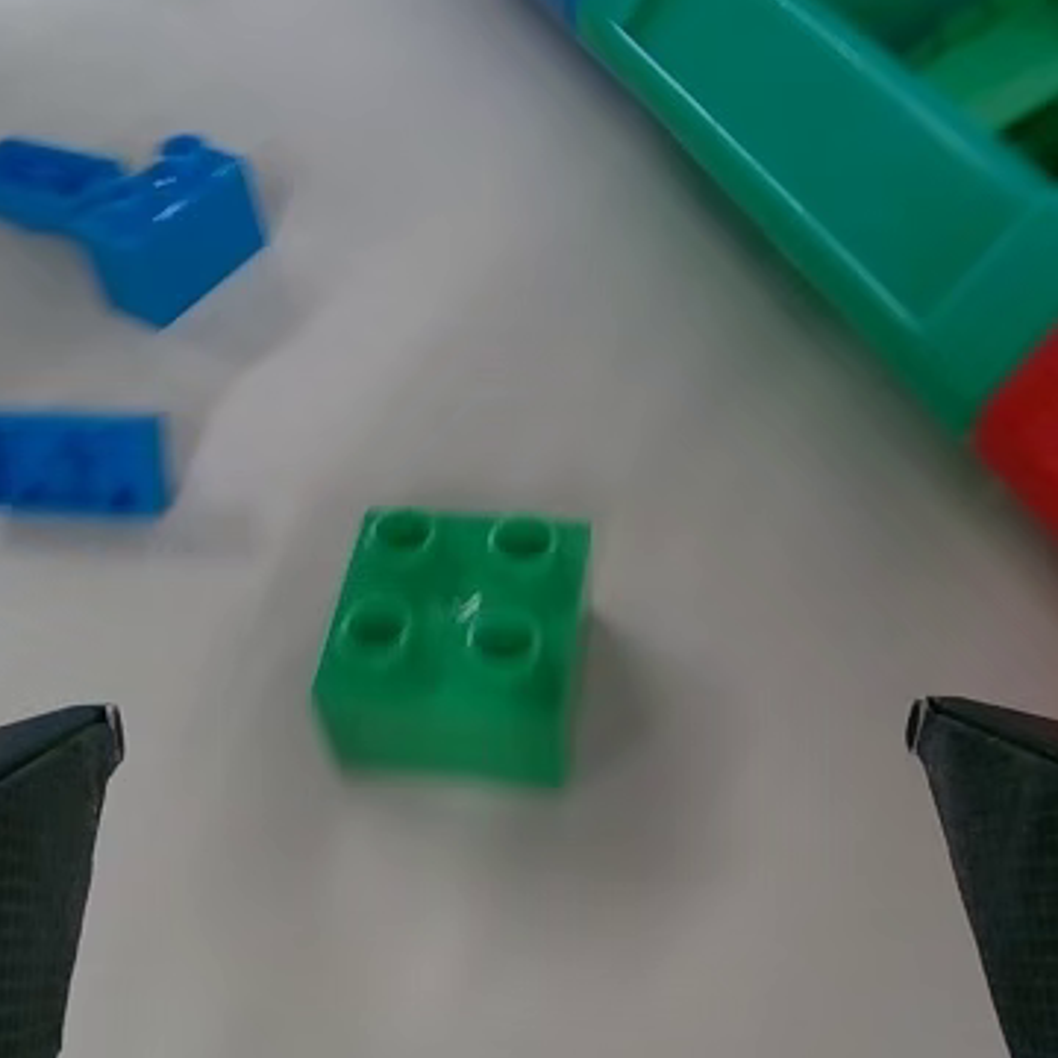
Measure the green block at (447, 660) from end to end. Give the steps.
Physical size ≈ 3.4 cm
Edge pixels: (438, 775), (461, 512)
Size in pixels = √((461 − 438)² + (775 − 512)²) = 264 px
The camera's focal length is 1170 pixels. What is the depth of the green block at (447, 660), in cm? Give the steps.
Depth = focal length × physical size / size in pixels = 1170 × 3.4 / 264 = 15.1 cm
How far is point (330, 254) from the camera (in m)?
0.214
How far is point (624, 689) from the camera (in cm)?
15.4
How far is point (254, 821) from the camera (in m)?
0.148
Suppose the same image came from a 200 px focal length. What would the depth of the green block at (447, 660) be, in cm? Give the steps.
Depth = focal length × physical size / size in pixels = 200 × 3.4 / 264 = 2.6 cm
